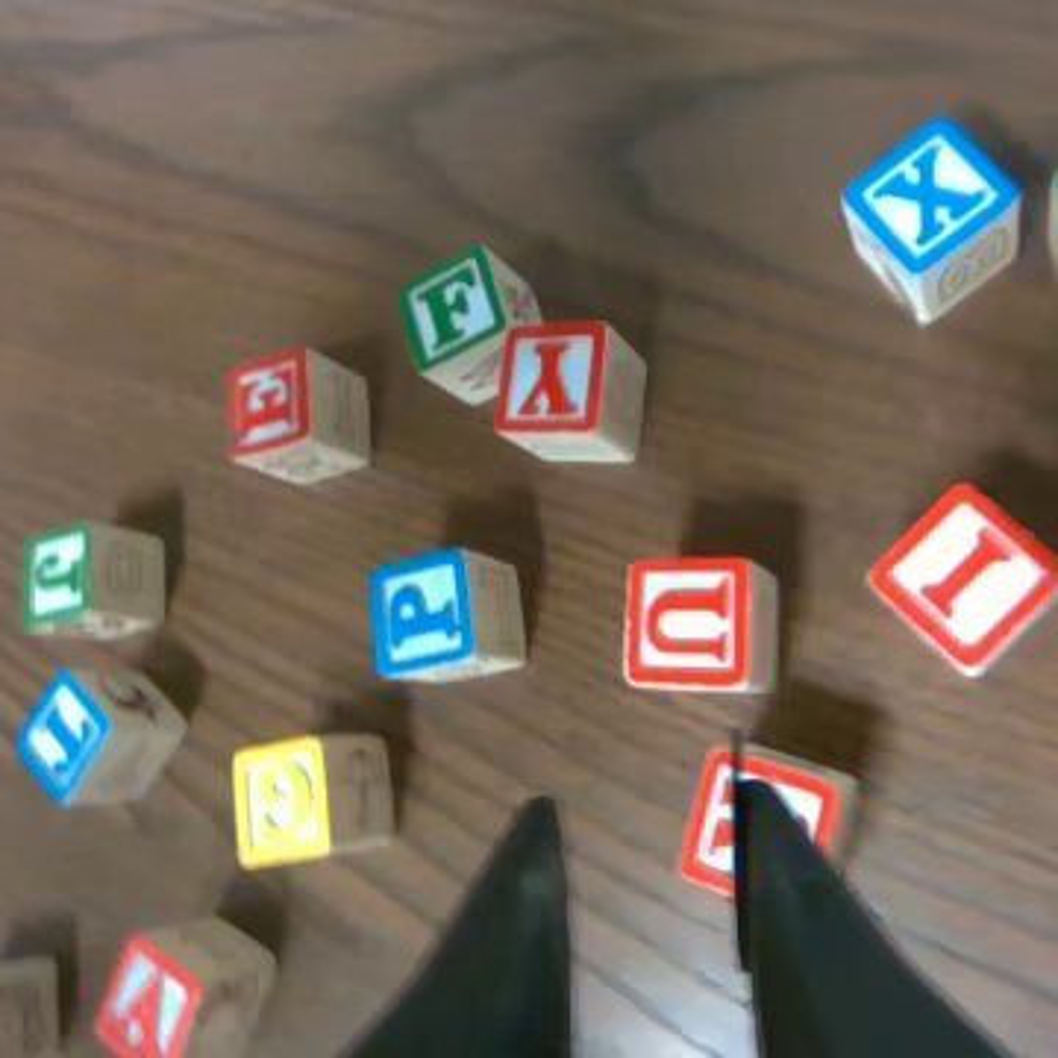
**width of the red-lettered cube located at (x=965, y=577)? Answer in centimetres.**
3.1 cm.

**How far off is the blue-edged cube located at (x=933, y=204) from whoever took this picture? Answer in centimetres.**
22.2 cm.

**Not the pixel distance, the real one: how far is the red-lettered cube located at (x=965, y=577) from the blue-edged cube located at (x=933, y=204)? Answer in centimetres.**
8.8 cm.

